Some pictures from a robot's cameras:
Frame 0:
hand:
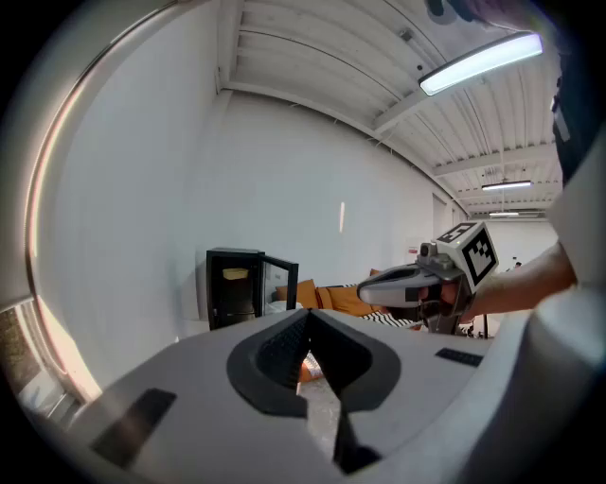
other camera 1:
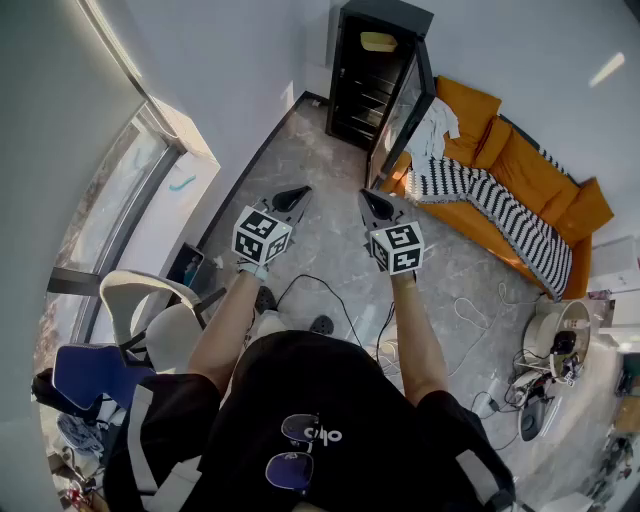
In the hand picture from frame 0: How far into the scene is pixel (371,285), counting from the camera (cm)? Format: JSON {"answer_cm": 19}
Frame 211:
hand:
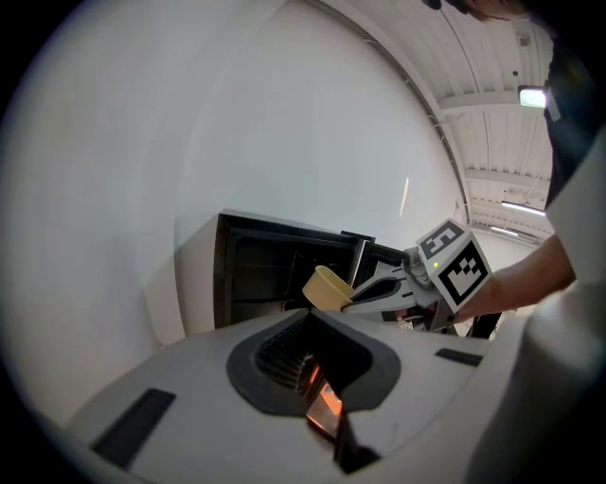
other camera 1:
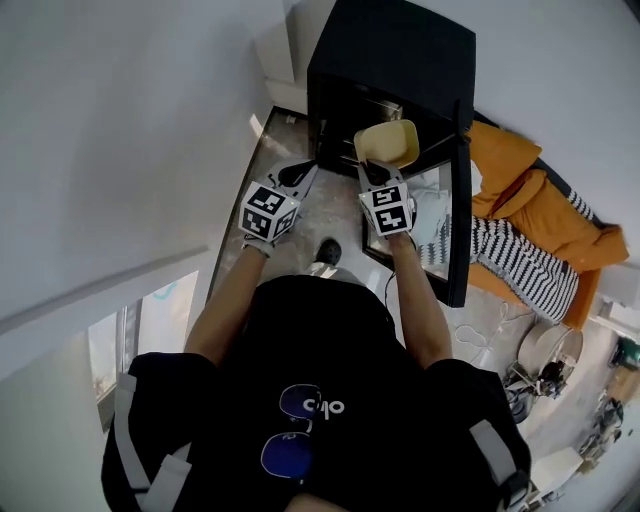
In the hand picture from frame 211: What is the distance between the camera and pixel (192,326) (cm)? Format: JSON {"answer_cm": 52}
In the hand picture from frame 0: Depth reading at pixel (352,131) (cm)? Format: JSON {"answer_cm": 171}
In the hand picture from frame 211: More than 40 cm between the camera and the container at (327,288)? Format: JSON {"answer": false}
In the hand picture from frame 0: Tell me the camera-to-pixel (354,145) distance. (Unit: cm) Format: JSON {"answer_cm": 172}
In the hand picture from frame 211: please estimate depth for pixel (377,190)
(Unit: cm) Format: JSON {"answer_cm": 89}
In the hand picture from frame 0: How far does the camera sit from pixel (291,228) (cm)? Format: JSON {"answer_cm": 140}
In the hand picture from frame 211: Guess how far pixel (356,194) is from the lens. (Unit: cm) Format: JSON {"answer_cm": 81}
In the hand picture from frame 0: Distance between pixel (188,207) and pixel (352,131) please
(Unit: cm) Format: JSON {"answer_cm": 223}
